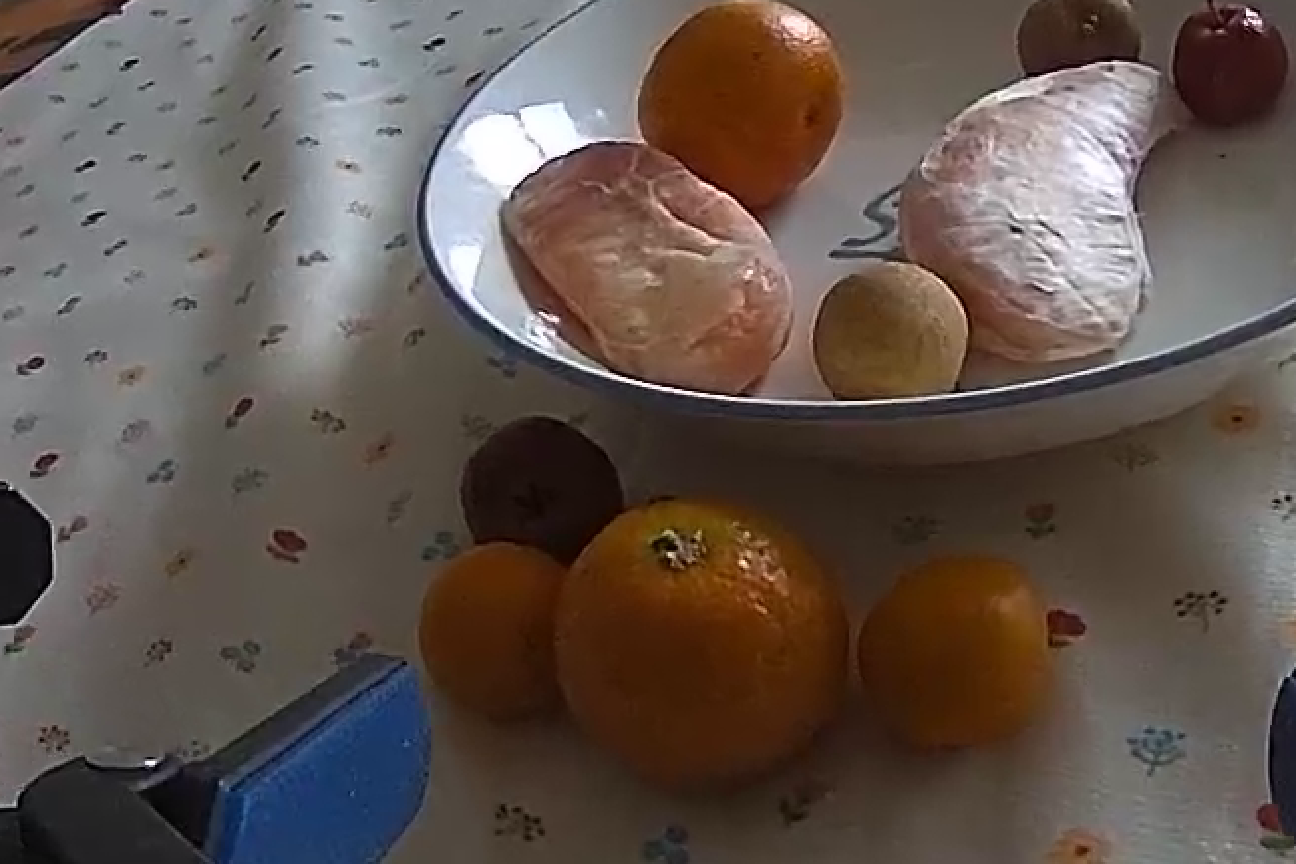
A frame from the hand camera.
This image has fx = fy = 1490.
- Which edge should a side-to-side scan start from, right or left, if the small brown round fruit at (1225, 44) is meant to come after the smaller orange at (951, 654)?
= left
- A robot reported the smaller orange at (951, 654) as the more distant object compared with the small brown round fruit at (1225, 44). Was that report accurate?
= no
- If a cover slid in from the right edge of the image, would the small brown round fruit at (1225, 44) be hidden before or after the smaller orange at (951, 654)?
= before
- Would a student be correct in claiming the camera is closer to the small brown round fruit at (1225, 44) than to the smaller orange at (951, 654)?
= no
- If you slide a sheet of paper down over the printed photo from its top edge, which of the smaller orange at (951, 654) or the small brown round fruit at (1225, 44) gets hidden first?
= the small brown round fruit
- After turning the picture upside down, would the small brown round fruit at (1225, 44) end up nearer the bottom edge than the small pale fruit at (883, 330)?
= yes
